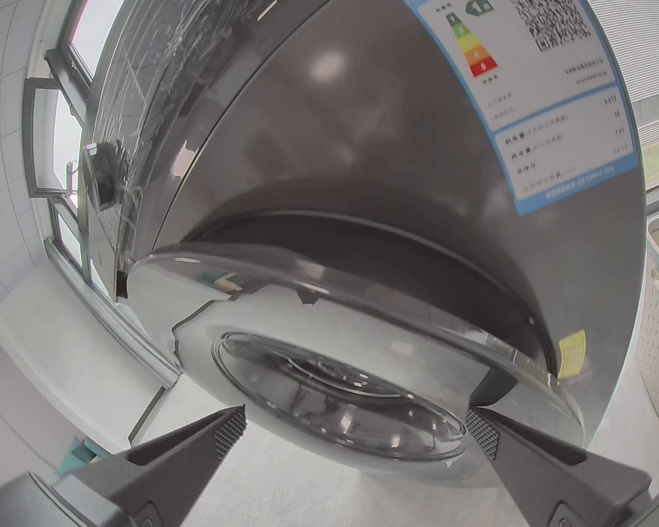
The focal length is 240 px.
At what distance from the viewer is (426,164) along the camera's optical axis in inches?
3.49

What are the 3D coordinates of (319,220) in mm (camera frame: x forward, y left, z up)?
(123, 5, 22)

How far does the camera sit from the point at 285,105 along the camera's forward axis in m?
0.093

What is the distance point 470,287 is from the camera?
0.377 ft

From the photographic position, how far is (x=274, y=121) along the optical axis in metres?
0.099

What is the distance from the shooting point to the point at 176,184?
13.7cm

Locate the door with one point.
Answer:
(340, 378)

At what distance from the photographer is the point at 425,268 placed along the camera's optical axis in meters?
0.119

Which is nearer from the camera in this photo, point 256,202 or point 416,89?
point 416,89

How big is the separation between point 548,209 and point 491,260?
36 mm

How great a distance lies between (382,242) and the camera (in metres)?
0.119

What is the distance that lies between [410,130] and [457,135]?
0.059ft

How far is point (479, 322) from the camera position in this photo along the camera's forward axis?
12.7cm

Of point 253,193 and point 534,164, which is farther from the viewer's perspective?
point 253,193

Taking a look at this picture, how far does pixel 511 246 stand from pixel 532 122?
0.180ft

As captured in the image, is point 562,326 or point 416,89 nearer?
point 416,89

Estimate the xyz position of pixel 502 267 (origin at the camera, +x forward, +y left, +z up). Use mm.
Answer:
(100, -85, 0)
